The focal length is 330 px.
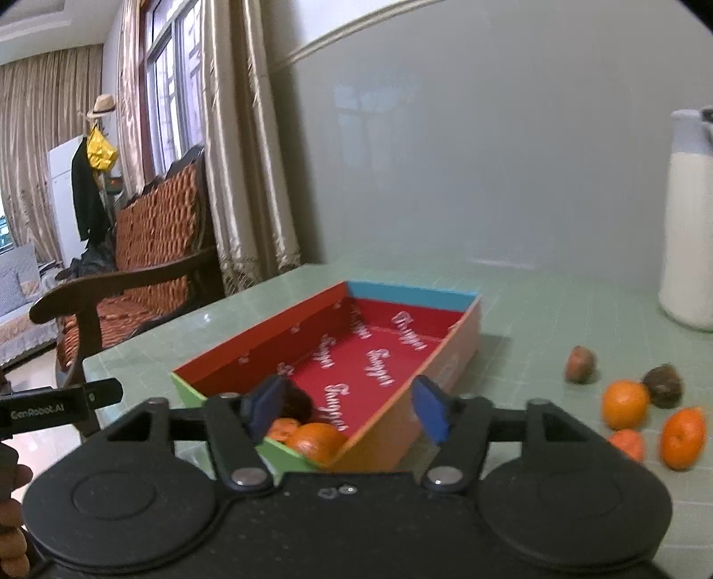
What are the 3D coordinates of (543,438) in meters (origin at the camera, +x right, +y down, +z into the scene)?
(0.046, 0.032, 0.064)

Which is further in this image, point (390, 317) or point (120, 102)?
point (120, 102)

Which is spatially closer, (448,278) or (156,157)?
(448,278)

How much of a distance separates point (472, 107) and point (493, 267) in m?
0.281

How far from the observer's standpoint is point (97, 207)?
1688mm

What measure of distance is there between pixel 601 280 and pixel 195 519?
0.566 meters

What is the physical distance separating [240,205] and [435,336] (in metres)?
0.583

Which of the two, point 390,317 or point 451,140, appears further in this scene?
point 451,140

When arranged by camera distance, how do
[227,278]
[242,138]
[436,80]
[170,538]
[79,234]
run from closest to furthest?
[170,538]
[436,80]
[242,138]
[227,278]
[79,234]

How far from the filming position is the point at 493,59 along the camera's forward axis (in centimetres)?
39.6

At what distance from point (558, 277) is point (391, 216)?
0.339 meters

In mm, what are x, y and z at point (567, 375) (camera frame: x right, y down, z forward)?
(186, 61, 233)

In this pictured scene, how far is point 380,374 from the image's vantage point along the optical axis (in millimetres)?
301

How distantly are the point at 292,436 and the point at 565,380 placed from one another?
23.1 centimetres

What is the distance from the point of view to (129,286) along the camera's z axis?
0.664m

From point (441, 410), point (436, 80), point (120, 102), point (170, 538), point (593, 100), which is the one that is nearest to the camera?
point (170, 538)

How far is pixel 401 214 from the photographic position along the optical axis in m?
0.626

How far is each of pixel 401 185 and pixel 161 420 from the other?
61.0cm

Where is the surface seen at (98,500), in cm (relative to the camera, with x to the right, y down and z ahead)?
(-4.5, 3.6, 3.9)

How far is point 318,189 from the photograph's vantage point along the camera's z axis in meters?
0.746

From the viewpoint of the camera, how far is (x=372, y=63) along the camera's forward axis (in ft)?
1.764

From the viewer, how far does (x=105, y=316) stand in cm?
107.5

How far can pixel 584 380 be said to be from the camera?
225mm
